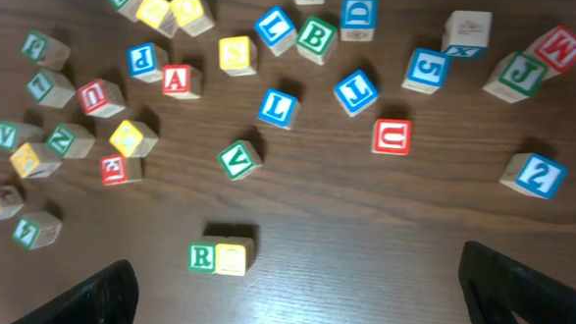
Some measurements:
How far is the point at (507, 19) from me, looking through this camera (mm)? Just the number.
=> 295
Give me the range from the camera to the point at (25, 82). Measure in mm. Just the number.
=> 394
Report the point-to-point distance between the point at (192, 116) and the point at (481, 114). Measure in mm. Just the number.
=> 293
